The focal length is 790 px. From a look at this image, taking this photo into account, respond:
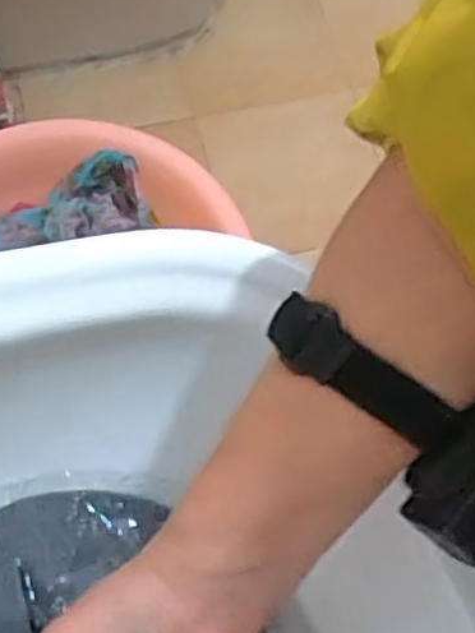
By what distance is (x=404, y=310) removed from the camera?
0.286 meters

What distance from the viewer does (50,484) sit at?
1.517ft

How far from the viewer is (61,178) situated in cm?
86.1

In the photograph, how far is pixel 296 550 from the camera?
0.311m

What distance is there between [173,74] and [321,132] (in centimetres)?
30.3

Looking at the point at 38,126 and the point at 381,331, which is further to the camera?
the point at 38,126

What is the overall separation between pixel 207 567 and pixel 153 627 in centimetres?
3.1

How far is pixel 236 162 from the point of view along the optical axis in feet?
4.722

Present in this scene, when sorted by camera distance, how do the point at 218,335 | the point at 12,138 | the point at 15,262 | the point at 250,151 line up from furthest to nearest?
the point at 250,151, the point at 12,138, the point at 218,335, the point at 15,262

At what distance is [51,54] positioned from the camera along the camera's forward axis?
1.370 metres

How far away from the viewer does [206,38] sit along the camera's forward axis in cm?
149.8

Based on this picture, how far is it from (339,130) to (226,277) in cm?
110.0

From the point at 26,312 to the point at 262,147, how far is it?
109.8 centimetres

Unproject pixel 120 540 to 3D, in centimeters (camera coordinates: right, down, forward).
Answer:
(-6.8, 13.0, 45.3)

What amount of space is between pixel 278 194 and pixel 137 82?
347mm

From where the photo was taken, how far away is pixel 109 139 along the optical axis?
81.1cm

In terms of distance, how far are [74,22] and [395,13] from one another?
2.259 ft

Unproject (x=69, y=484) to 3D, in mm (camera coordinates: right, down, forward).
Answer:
(-102, 101, 467)

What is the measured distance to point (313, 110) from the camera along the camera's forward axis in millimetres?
1480

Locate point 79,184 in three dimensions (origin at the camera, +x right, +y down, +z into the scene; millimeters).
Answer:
(-162, -136, 797)

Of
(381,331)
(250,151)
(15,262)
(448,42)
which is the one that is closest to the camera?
(448,42)

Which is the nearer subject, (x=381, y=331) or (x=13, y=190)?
(x=381, y=331)

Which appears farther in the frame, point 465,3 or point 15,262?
point 15,262
